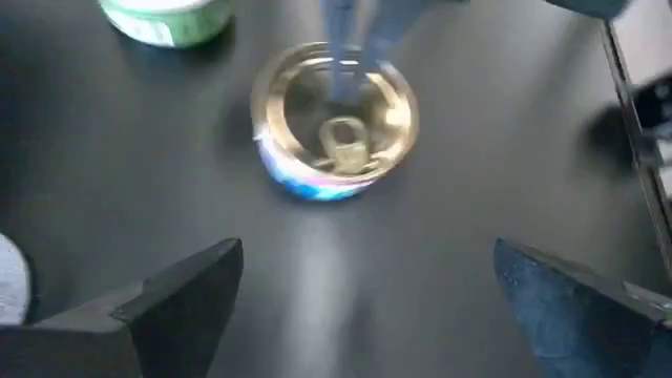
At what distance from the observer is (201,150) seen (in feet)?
0.659

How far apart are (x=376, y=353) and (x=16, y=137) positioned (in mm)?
228

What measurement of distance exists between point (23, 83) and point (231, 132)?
0.117 meters

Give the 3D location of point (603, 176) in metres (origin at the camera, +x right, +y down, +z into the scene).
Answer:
(0.204, -0.012, 0.260)

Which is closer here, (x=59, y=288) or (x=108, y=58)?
(x=59, y=288)

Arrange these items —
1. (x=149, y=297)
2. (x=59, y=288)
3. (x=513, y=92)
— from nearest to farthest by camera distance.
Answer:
(x=149, y=297) → (x=59, y=288) → (x=513, y=92)

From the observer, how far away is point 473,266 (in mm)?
215

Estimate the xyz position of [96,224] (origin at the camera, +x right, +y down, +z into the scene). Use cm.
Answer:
(-12.8, 1.7, 17.7)

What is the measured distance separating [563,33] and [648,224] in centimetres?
17.7

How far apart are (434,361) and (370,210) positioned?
94 mm

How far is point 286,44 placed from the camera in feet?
0.773

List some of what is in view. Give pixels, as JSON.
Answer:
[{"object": "short round gold-lidded tin", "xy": [335, 132]}]

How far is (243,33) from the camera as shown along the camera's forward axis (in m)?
0.231

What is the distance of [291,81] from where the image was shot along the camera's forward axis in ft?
0.566

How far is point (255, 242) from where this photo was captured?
192mm

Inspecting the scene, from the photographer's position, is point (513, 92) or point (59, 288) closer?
point (59, 288)

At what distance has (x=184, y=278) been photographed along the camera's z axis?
0.075m

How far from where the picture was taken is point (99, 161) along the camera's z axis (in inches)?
7.36
